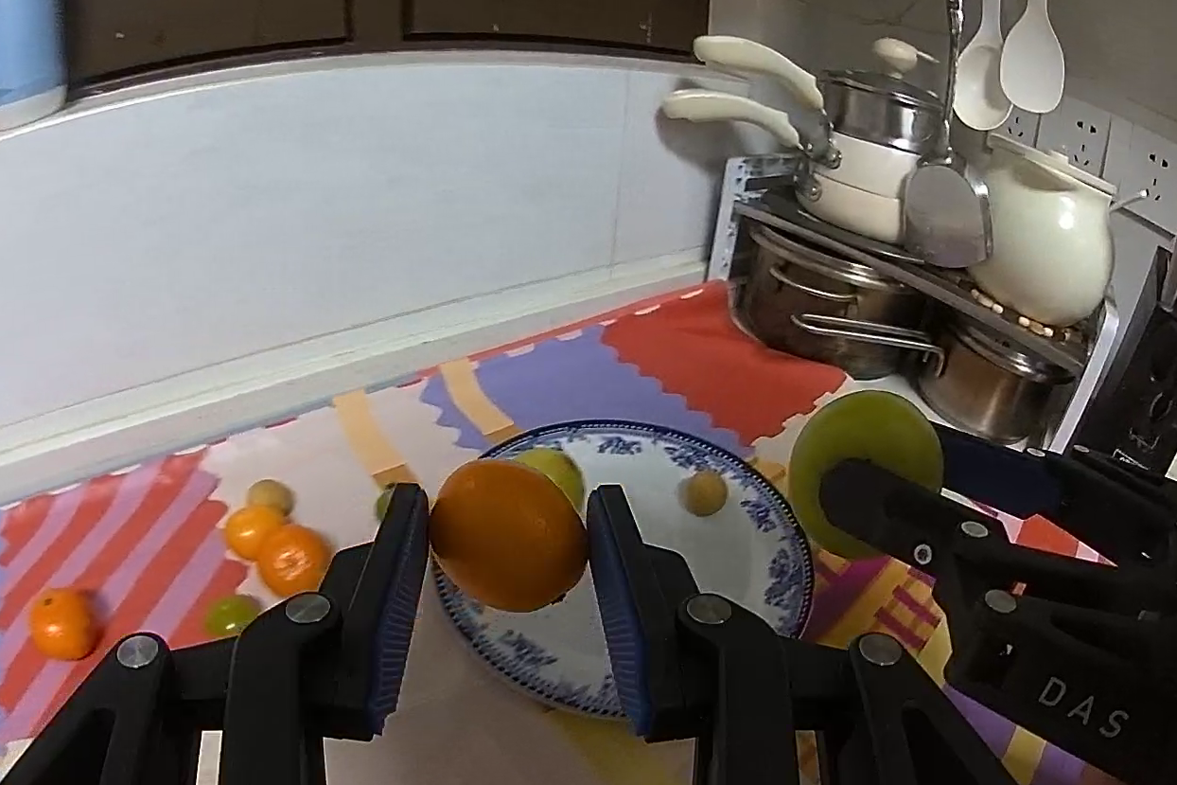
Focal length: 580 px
Q: If a horizontal line sweeps up the photo from its bottom edge, which would it touch first, the large yellow-green fruit at [873, 425] or the small orange at [295, 553]?
A: the small orange
Q: If a vertical crop line were drawn between the small orange at [295, 553] and the large yellow-green fruit at [873, 425], which side, left or right, should you keep to retain the small orange at [295, 553]?
A: left
Q: Viewed from the camera, which direction does the large orange at [505, 531] move if it trades places with the large yellow-green fruit at [873, 425]: right or left?
A: right
Q: After trading the spots of the large orange at [505, 531] and the small orange at [295, 553], which way would the small orange at [295, 553] have moved in the picture, left or right?
A: right
